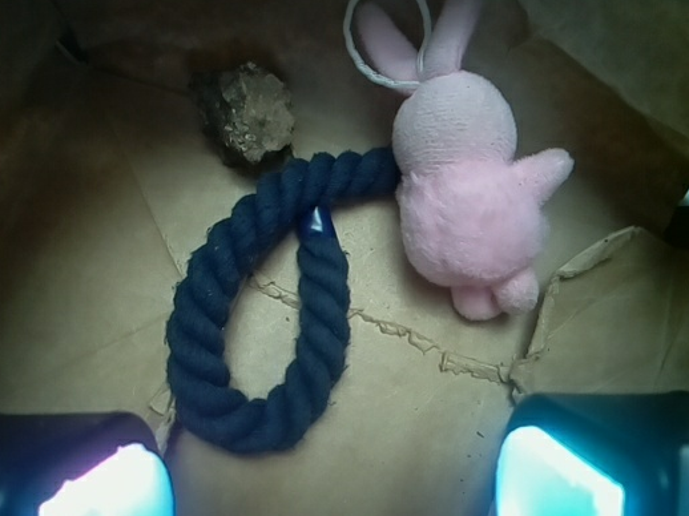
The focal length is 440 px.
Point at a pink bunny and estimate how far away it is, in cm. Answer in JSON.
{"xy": [474, 225], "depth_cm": 11.7}
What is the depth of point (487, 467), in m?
0.140
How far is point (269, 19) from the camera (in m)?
0.145
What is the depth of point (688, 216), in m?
0.142
